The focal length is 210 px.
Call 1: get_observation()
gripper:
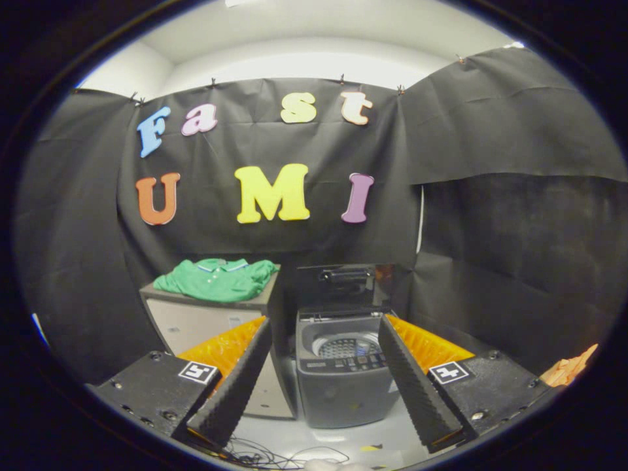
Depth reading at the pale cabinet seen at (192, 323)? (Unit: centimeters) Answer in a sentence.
The depth is 44.3 cm.
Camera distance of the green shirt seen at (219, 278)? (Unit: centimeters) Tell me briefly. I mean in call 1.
52.7 cm from the camera.
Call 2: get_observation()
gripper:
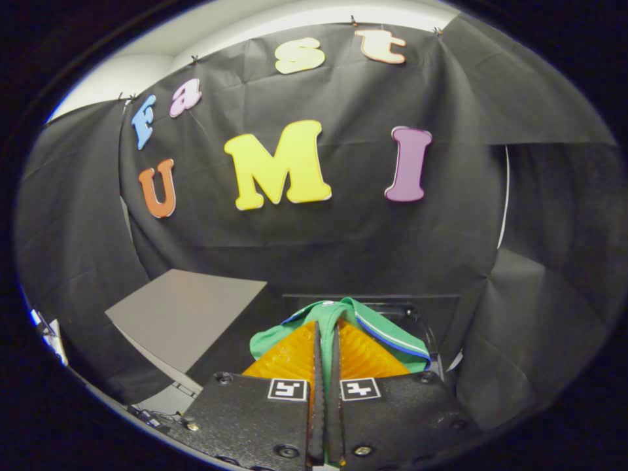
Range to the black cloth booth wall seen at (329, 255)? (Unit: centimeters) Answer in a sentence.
I'd say 79.3 cm.
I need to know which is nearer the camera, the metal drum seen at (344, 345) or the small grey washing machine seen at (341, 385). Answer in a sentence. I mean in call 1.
The small grey washing machine is closer.
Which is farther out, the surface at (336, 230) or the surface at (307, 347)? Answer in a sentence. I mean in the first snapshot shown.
The surface at (336, 230) is farther.
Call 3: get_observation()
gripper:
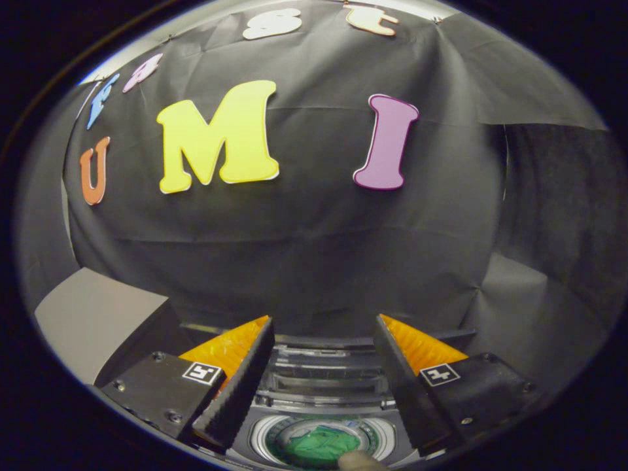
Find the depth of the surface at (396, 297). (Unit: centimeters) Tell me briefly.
Approximately 64.9 cm.
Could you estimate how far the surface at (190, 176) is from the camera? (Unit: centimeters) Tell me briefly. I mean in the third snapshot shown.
Close to 46.2 cm.
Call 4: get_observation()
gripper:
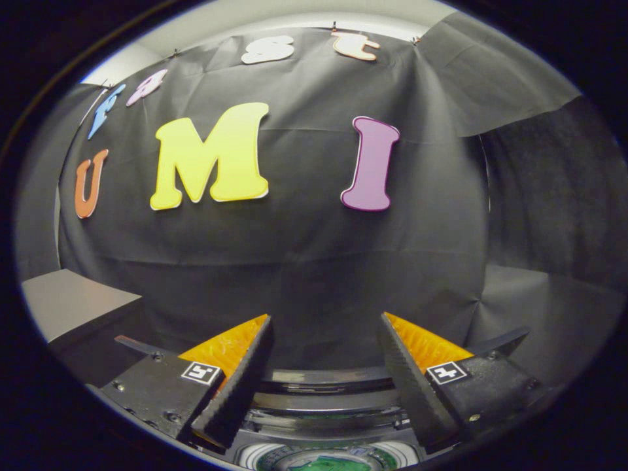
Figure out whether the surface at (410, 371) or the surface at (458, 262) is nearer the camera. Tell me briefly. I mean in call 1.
Going with the surface at (410, 371).
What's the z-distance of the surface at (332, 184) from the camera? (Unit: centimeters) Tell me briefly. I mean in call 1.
Approximately 102.9 cm.
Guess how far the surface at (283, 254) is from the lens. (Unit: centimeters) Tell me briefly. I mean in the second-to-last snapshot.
59.1 cm, roughly.
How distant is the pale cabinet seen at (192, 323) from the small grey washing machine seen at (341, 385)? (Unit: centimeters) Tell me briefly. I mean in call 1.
48.2 cm
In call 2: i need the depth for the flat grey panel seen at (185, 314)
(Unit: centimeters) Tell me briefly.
Around 33.4 cm.
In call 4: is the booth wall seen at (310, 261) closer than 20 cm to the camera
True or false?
false
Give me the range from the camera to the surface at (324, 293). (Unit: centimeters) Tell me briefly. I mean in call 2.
Depth: 86.9 cm.
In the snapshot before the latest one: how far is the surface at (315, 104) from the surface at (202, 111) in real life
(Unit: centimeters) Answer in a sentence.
They're about 29.1 cm apart.
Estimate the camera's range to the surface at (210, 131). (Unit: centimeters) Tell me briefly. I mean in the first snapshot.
Depth: 87.0 cm.
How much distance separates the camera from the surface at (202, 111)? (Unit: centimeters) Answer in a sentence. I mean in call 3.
It's 38.4 cm away.
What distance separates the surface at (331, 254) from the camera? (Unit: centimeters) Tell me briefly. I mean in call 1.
113.2 cm, roughly.
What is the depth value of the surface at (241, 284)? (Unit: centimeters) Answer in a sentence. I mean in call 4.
I'd estimate 54.4 cm.
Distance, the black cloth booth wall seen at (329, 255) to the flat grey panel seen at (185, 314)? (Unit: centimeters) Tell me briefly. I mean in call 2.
56.7 cm or so.
